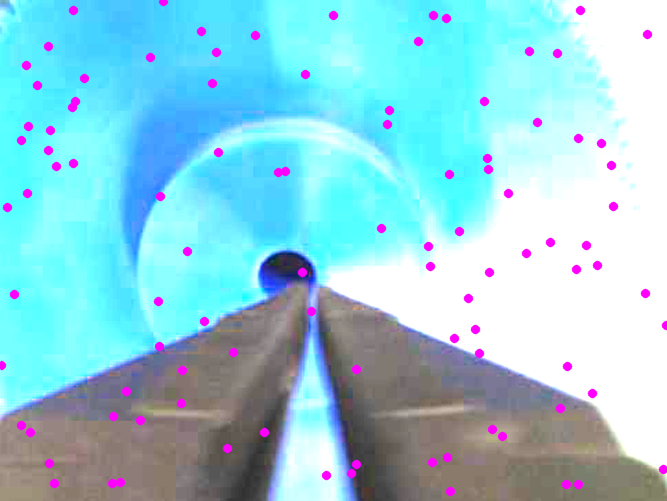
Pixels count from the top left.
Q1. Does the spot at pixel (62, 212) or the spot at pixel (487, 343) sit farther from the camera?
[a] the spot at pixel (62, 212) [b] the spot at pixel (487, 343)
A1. a

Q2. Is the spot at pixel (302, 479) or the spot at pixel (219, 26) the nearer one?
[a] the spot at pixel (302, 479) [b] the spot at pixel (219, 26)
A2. b

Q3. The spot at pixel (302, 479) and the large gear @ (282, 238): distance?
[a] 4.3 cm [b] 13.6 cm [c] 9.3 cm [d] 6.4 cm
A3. d

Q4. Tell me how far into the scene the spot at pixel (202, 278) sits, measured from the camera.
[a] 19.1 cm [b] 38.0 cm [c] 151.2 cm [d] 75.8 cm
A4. a

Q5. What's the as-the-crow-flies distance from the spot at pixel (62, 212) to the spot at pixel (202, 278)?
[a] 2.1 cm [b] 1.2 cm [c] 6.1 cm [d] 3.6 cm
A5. d

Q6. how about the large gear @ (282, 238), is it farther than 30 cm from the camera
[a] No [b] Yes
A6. a

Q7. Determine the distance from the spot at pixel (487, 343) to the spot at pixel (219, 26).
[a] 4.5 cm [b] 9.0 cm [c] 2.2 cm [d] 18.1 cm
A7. b

